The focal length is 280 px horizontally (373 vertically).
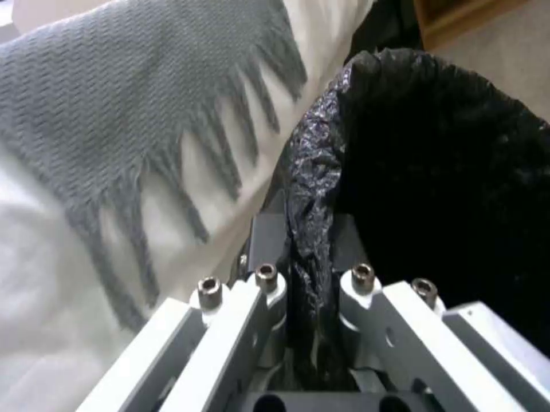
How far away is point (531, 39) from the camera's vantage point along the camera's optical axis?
34.44 inches

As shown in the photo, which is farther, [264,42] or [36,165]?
[264,42]

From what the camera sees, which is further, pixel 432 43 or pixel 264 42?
pixel 432 43

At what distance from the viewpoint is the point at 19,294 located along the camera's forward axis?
0.202 metres

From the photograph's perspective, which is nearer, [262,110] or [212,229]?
[212,229]

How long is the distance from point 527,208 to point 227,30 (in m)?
0.361

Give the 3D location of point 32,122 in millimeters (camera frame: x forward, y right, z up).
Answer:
(225, -198, 53)

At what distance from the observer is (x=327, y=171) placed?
115 millimetres

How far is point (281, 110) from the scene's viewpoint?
42.6 cm

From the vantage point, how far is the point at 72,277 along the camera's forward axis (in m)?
0.221

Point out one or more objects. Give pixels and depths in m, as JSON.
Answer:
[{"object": "bin", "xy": [435, 171], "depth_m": 0.177}]

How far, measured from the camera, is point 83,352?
0.719 feet

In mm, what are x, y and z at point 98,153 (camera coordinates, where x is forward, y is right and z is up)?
(251, -161, 38)

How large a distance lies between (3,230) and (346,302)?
24.8 cm

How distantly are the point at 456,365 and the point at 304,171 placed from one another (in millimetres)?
72

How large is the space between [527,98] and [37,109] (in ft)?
3.209

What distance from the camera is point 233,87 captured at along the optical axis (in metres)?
0.370

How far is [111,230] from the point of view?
242 mm
